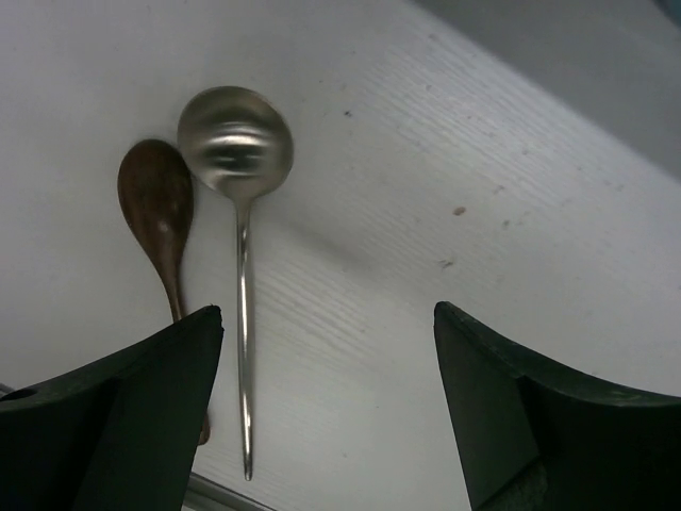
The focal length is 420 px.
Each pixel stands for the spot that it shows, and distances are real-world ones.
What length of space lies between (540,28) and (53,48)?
0.21 meters

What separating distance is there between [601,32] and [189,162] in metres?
0.19

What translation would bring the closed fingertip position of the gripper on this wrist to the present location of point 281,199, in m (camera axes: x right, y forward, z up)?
(-0.024, 0.049, 0.047)

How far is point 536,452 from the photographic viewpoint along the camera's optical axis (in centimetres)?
7.0

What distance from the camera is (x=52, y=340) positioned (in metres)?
0.22

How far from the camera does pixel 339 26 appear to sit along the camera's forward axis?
0.583ft

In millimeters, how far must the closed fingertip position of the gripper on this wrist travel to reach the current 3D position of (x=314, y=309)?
67

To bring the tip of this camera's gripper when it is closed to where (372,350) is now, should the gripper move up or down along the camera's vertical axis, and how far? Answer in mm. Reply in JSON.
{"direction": "down", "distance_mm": 30}

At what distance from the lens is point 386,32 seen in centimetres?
17.9

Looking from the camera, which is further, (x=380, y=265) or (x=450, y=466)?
(x=450, y=466)

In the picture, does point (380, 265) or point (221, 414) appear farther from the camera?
point (221, 414)

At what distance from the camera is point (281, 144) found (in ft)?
0.58

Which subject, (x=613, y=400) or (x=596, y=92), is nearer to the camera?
(x=613, y=400)

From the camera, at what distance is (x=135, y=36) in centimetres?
17.6

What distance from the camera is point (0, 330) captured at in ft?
0.70

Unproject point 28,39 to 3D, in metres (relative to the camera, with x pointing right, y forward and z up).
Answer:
(-0.132, 0.175, 0.092)

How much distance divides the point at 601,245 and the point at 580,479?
182mm

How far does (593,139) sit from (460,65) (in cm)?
7.3

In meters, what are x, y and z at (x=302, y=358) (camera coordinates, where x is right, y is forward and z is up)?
(-0.021, 0.223, -0.053)

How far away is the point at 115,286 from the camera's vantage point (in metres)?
0.21

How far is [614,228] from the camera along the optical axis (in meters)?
0.21

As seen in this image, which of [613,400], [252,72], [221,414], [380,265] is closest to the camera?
[613,400]

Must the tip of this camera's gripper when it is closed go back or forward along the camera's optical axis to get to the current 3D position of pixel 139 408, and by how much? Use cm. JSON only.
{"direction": "back", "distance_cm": 6.1}

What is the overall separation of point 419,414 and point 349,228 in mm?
115

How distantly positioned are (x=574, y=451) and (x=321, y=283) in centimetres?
15.9

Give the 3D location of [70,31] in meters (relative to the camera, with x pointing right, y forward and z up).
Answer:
(-0.114, 0.175, 0.095)

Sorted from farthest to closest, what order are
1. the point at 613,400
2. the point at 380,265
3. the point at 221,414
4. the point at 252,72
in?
the point at 221,414 > the point at 380,265 > the point at 252,72 > the point at 613,400
